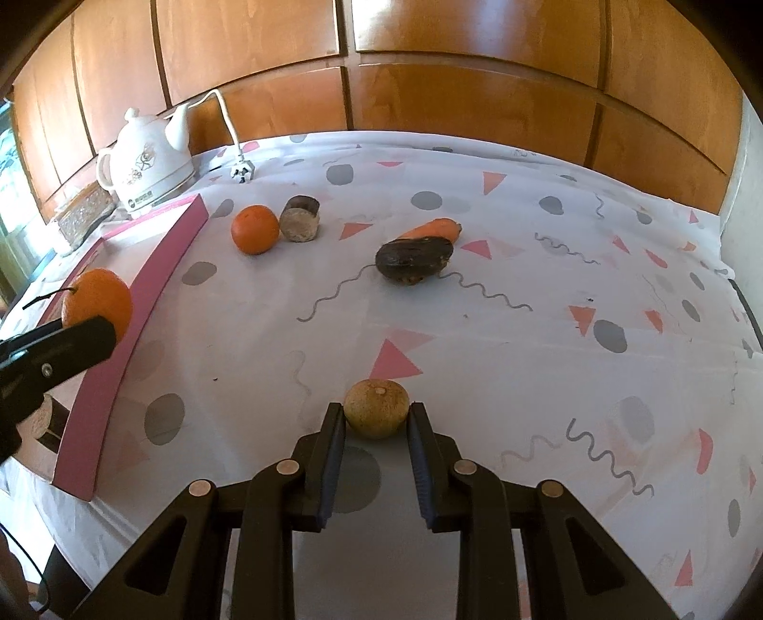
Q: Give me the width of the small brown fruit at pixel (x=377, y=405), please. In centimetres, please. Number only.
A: 2.6
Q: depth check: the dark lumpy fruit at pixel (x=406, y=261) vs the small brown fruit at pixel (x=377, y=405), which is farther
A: dark lumpy fruit
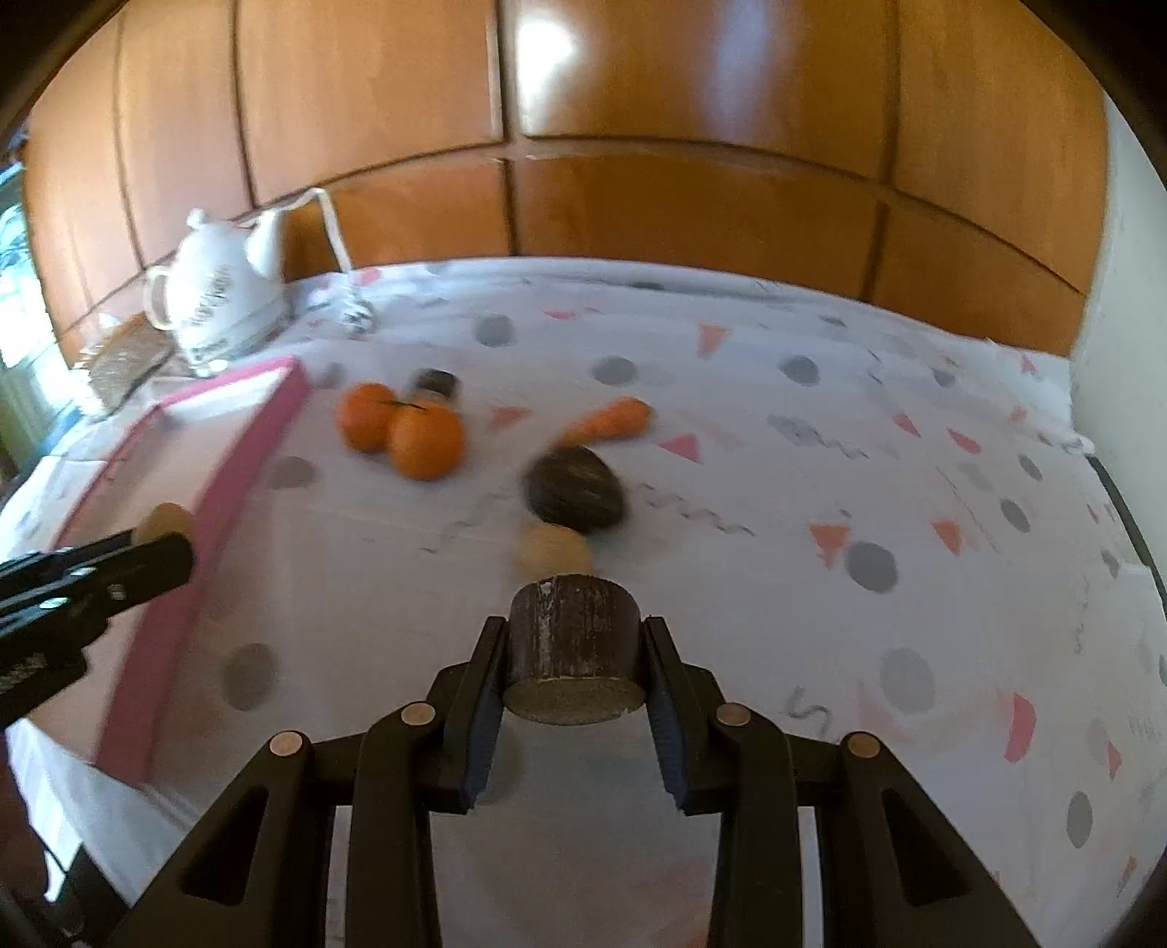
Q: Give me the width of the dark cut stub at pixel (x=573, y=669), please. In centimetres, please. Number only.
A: 3.0
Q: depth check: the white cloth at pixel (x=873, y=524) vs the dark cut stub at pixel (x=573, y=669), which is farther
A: white cloth
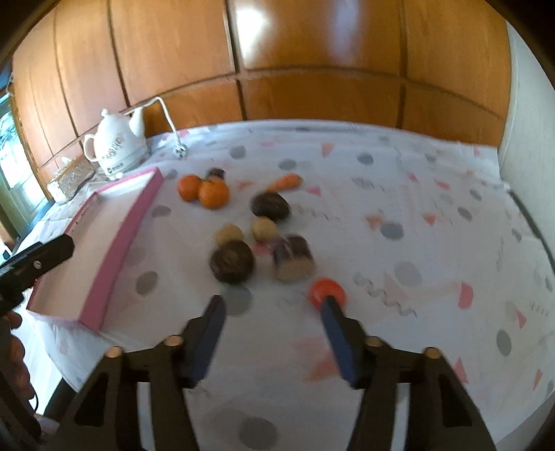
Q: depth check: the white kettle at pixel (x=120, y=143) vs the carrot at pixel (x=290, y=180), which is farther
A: white kettle
